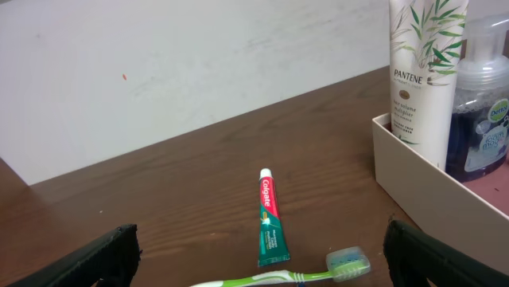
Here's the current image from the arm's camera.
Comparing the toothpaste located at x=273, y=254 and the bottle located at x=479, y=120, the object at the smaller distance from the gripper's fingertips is the toothpaste.
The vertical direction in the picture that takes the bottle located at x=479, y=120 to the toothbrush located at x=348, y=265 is down.
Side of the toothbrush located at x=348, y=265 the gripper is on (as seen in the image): left
